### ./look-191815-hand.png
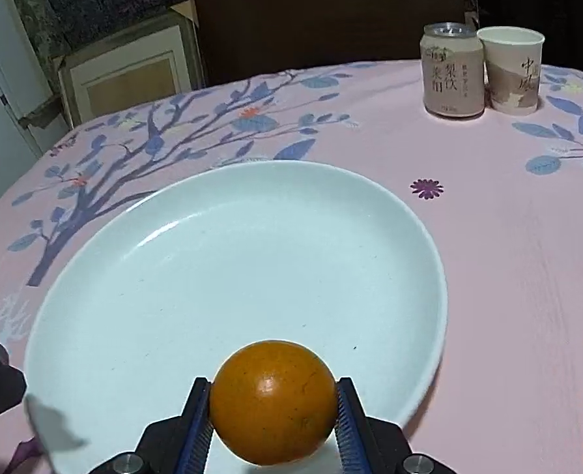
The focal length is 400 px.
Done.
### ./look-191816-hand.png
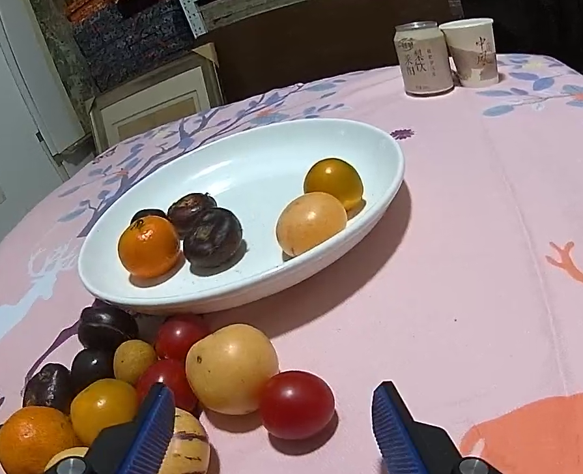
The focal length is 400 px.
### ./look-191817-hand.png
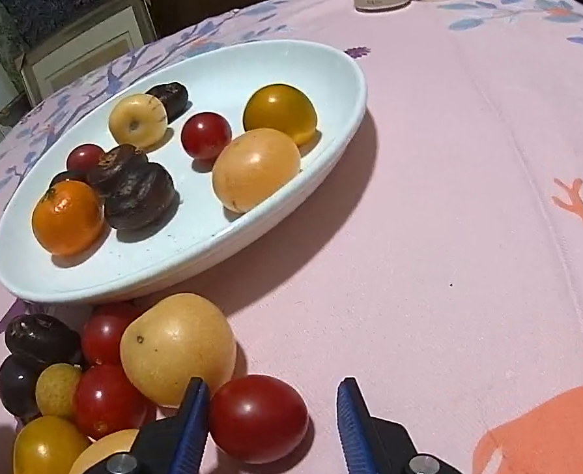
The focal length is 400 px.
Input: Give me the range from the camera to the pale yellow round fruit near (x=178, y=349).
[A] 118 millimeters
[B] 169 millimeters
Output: A
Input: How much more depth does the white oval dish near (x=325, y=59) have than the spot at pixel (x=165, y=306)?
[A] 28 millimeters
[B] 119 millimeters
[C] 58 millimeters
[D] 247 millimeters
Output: B
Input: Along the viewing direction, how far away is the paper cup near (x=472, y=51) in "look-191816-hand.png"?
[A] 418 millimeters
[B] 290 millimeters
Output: A
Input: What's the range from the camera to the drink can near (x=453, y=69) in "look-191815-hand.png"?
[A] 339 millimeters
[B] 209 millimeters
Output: A
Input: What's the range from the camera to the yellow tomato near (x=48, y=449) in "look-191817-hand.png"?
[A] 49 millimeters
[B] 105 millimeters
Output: B
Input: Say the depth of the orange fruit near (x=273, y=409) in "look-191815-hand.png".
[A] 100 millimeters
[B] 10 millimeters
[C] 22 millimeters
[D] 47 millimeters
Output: A
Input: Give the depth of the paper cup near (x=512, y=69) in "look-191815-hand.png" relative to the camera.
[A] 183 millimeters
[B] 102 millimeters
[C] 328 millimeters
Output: C
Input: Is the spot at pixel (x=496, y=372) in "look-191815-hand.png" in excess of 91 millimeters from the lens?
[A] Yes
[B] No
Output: A
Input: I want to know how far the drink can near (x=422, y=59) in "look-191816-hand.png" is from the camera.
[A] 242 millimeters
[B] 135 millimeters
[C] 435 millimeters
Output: C
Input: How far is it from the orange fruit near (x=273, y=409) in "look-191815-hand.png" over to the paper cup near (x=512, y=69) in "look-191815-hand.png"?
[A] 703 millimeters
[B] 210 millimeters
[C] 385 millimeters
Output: C
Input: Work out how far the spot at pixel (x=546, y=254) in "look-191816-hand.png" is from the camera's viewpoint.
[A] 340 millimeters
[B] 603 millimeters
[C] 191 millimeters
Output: C
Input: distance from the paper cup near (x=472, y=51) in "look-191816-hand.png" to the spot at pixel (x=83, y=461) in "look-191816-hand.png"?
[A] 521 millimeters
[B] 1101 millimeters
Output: A
